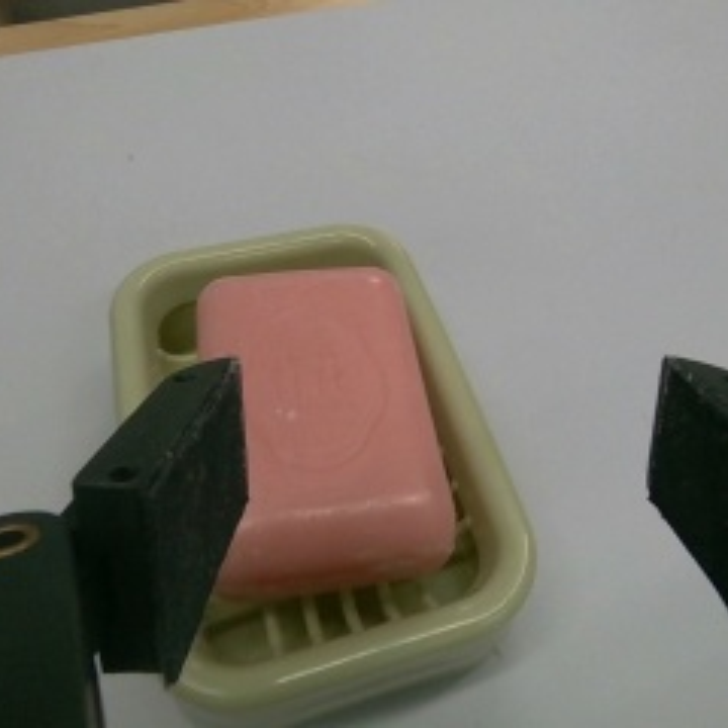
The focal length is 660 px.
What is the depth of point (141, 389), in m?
0.165
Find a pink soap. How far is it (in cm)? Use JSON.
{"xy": [326, 423], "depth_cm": 14.5}
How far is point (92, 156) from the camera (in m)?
0.259
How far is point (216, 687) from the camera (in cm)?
12.6
